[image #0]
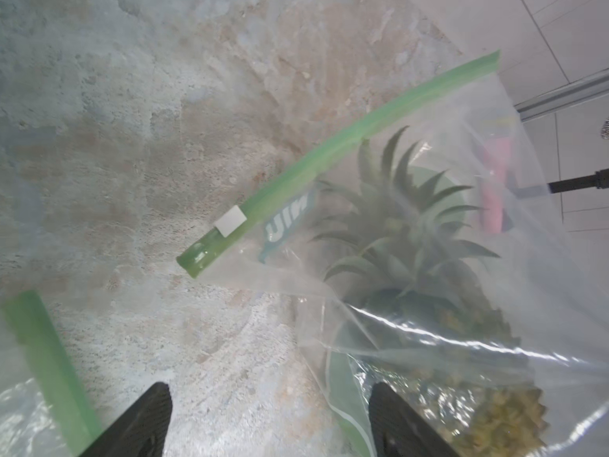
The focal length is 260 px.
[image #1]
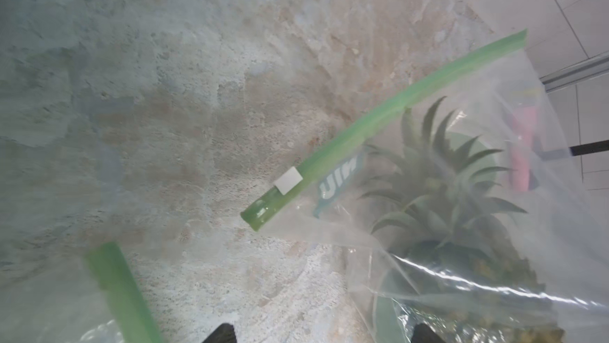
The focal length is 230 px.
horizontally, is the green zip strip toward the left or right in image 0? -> left
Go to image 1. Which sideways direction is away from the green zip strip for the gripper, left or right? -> right
